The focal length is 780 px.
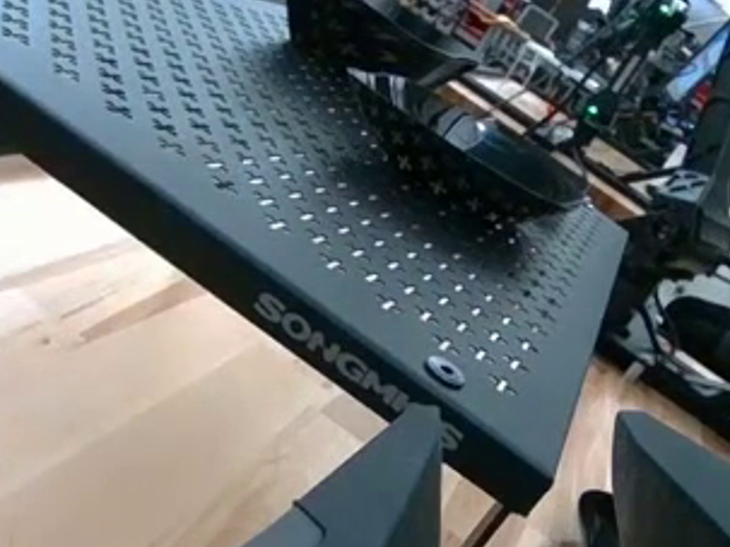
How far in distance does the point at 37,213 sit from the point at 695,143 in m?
0.545

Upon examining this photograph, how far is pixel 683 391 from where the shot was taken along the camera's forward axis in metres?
0.760

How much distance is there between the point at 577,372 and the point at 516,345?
0.018 m

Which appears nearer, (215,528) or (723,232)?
(215,528)

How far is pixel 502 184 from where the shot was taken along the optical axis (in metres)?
0.282

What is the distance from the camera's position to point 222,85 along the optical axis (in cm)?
25.5

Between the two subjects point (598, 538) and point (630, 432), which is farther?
point (598, 538)

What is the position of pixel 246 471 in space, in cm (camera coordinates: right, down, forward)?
(-5.1, 8.8, 35.0)

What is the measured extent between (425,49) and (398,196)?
141mm

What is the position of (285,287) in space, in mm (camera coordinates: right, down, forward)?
(-16, 3, 163)

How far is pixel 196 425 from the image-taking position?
35.9 centimetres

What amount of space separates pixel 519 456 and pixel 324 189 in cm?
9.9

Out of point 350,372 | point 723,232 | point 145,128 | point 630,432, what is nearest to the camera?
point 630,432

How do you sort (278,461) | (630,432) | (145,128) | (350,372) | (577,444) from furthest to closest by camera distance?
(577,444) → (278,461) → (145,128) → (350,372) → (630,432)

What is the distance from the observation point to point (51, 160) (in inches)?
6.95

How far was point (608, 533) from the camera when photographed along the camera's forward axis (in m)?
0.407

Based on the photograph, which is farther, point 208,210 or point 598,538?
point 598,538

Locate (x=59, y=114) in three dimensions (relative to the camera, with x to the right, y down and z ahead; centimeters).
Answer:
(-6.4, -3.4, 17.8)

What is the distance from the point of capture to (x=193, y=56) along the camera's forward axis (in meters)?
0.264

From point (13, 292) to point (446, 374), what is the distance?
0.916ft

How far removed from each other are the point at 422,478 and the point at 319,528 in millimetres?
15

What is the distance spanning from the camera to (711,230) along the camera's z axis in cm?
67.6

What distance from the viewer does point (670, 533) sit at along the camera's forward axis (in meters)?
0.079
